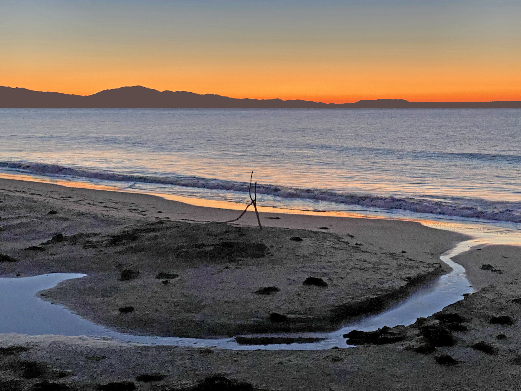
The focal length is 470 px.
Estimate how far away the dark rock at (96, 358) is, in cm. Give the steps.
Edge pixels: (85, 358), (106, 357)
Actual size ≈ 18.9 cm
Apparent size = √((106 − 85)² + (358 − 357)²) = 21 px
Depth = focal length × actual size / apparent size = 470 × 18.9 / 21 = 423.0 cm
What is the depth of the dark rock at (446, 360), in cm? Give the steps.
Edge pixels: (436, 361), (457, 361)
Actual size ≈ 18.9 cm
Apparent size = 457 − 436 = 21 px
Depth = focal length × actual size / apparent size = 470 × 18.9 / 21 = 423.0 cm
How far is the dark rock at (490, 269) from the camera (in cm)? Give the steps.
Edge pixels: (481, 265), (503, 271)
Actual size ≈ 34.6 cm
Apparent size = √((503 − 481)² + (271 − 265)²) = 23 px
Depth = focal length × actual size / apparent size = 470 × 34.6 / 23 = 707.0 cm
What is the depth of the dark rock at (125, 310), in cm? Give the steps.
Edge pixels: (118, 310), (134, 308)
Actual size ≈ 18.0 cm
Apparent size = √((134 − 118)² + (310 − 308)²) = 16 px
Depth = focal length × actual size / apparent size = 470 × 18.0 / 16 = 528.8 cm
